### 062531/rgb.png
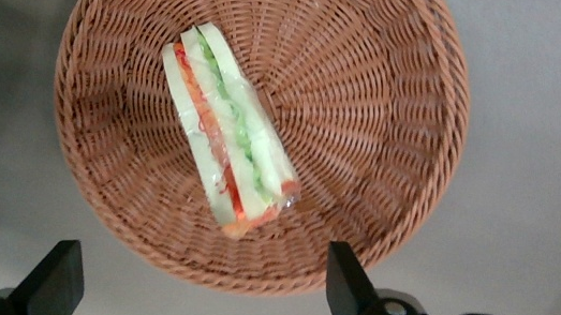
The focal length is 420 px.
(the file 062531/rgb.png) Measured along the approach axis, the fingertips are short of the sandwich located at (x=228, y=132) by 4 inches.
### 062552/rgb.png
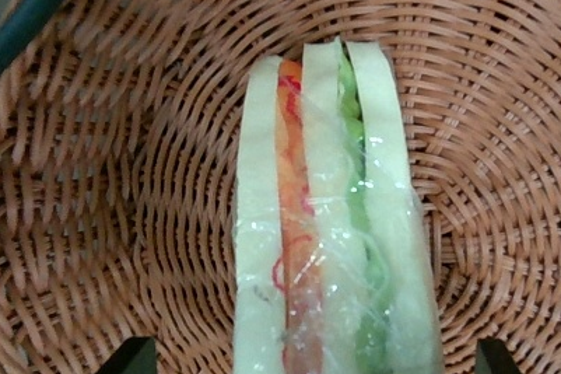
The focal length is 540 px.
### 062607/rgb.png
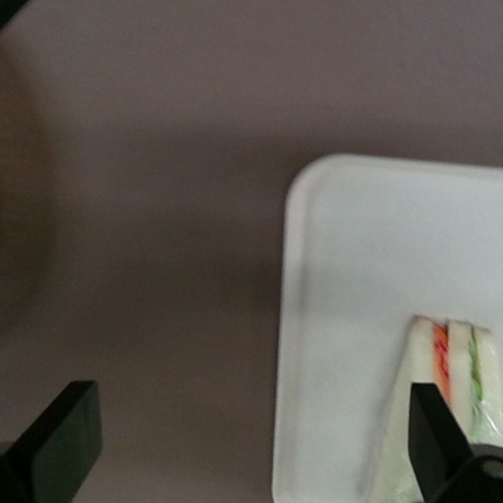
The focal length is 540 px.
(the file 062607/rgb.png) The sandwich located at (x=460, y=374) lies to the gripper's right.
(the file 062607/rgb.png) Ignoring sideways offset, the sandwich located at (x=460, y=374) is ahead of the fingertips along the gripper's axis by 5 inches.
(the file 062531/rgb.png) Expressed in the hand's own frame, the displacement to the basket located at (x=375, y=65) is 5 inches to the right, 2 inches up and 6 inches forward.
